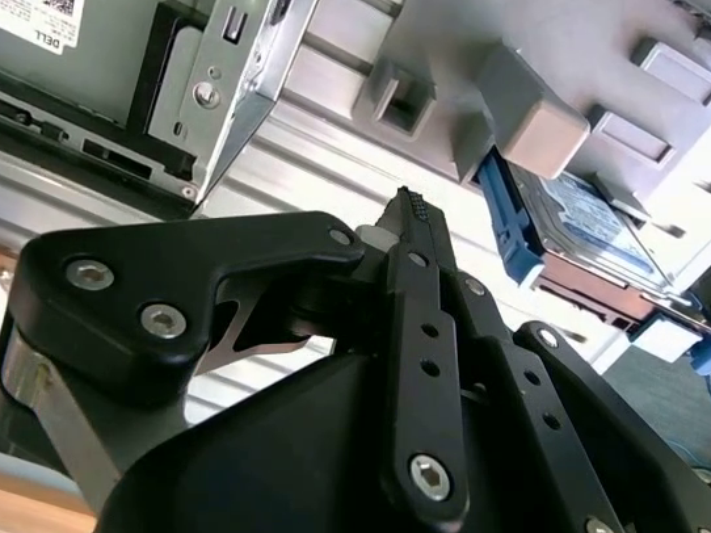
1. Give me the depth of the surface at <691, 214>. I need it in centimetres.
37.6 cm
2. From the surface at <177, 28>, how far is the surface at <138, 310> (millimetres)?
136 mm
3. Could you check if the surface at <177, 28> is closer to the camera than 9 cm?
Nope
